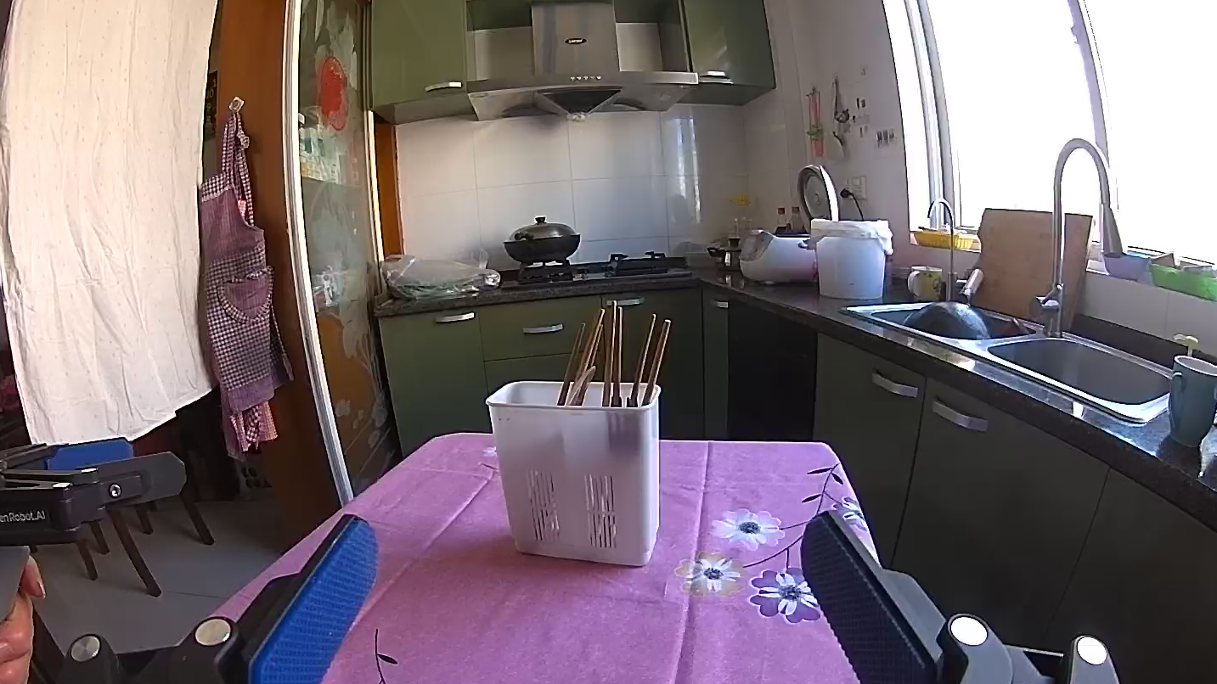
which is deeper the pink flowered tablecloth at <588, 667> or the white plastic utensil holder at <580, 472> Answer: The white plastic utensil holder
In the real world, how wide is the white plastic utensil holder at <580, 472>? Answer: Roughly 14.1 centimetres
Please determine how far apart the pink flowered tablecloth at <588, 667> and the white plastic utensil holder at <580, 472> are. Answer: Roughly 16.3 centimetres
